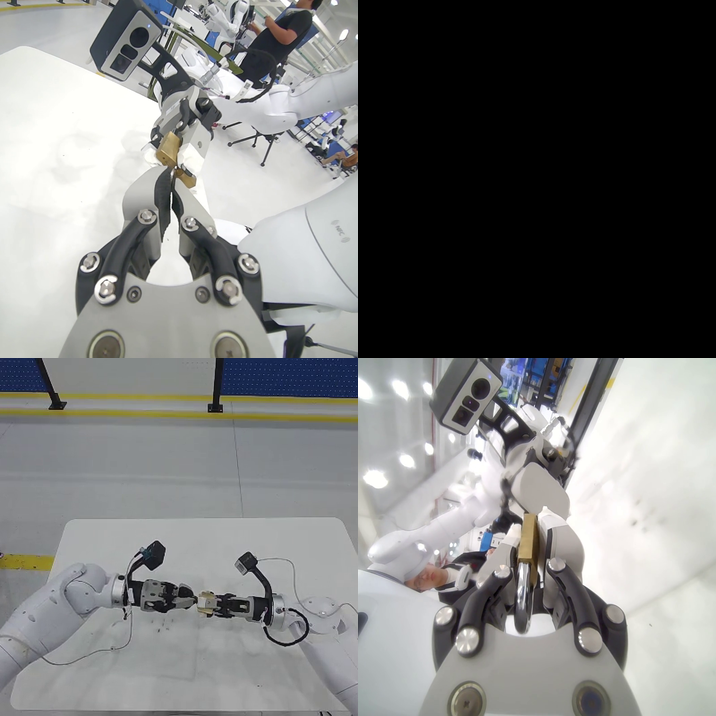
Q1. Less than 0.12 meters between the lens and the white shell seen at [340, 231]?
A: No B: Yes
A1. A: No

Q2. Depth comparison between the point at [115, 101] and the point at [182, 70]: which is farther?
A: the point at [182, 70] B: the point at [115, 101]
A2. B: the point at [115, 101]

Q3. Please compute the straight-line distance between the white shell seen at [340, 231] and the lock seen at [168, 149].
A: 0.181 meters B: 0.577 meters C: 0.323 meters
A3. C: 0.323 meters

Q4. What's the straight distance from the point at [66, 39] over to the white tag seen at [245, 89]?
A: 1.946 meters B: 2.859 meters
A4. B: 2.859 meters

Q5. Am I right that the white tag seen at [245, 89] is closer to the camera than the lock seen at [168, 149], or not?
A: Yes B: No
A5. B: No

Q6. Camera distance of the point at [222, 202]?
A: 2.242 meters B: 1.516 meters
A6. B: 1.516 meters

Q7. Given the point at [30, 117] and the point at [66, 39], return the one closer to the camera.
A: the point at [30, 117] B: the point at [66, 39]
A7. A: the point at [30, 117]

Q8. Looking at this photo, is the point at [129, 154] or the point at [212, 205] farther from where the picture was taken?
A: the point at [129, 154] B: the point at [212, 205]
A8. B: the point at [212, 205]

